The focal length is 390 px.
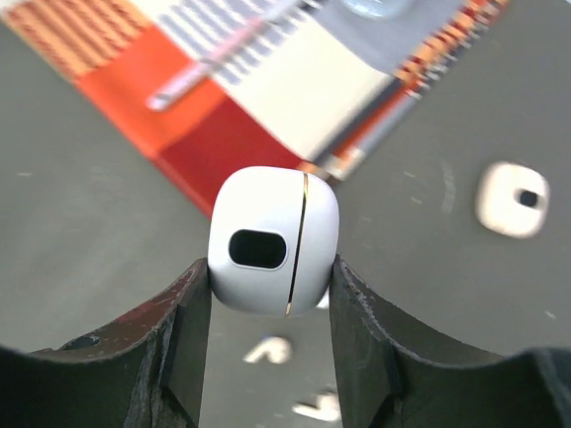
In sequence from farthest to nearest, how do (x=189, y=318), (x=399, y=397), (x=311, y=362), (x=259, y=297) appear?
(x=311, y=362) > (x=259, y=297) > (x=189, y=318) > (x=399, y=397)

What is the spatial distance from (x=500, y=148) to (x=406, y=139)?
7.6 cm

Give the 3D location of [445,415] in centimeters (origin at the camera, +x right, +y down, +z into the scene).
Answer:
(2.2, 2.7, 5.2)

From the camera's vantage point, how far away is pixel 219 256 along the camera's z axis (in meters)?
0.129

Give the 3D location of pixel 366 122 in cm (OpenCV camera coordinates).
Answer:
(6.3, -7.1, 30.1)

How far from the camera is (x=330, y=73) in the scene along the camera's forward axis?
316 millimetres

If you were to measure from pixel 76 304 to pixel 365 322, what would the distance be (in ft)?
0.895

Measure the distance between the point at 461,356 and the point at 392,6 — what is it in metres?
0.330

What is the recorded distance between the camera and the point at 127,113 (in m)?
0.307

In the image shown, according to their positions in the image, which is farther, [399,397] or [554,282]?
[554,282]

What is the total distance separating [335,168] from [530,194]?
5.61 inches

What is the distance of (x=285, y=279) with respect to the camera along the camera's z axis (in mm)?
131

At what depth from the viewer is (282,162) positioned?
0.988 feet

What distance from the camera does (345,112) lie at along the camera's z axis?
1.008 feet

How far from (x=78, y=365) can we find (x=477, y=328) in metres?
0.304

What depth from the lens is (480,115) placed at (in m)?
0.315

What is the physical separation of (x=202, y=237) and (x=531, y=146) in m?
0.273

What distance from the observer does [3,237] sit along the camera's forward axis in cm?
29.9

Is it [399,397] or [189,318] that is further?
[189,318]

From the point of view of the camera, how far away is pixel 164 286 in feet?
0.962

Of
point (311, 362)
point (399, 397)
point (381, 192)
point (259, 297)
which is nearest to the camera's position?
point (399, 397)

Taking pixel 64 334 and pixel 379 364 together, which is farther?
pixel 64 334

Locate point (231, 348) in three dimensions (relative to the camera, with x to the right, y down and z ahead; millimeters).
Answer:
(-40, 100, 286)
